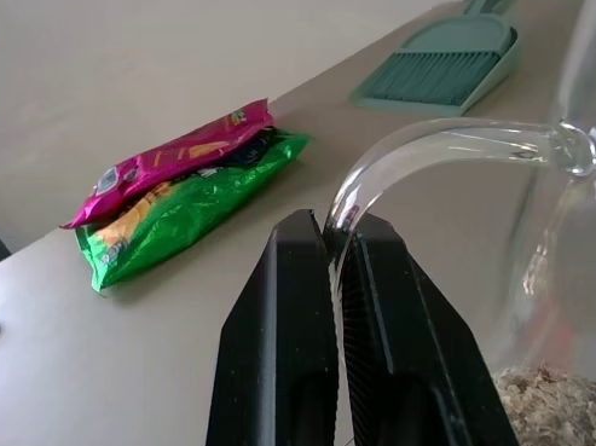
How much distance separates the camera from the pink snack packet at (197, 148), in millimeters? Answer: approx. 423 millimeters
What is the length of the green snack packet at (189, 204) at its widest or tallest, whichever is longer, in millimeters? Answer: approx. 188 millimeters
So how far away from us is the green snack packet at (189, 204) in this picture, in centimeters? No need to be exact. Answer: approx. 36 centimeters
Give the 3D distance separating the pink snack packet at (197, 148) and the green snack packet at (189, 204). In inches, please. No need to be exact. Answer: approx. 3 inches
